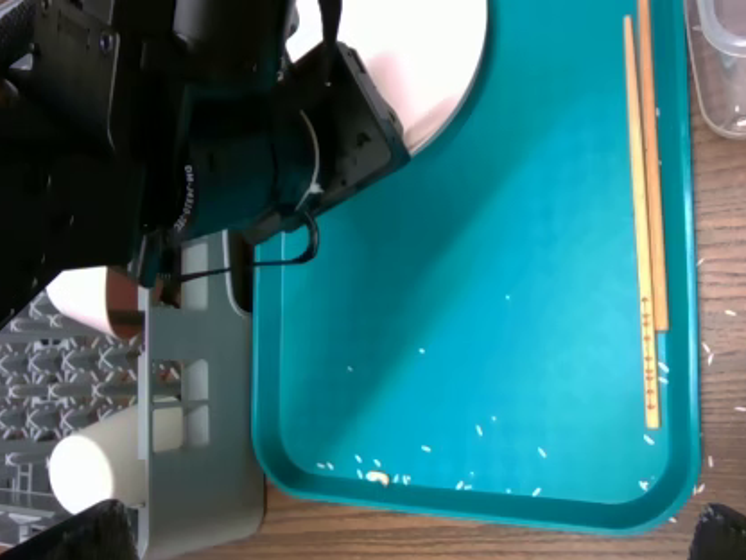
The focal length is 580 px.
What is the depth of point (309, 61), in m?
0.28
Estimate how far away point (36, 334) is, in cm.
53.4
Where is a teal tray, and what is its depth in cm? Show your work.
Pixel: (447, 338)
Edge pixels: (476, 85), (476, 517)
Size in pixels = 517 − 85 = 432 px
Physical size ≈ 27.8 cm
Distance from the camera = focal length × physical size ÷ size in pixels = 580 × 27.8 ÷ 432 = 37.3 cm
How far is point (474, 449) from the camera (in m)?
0.37
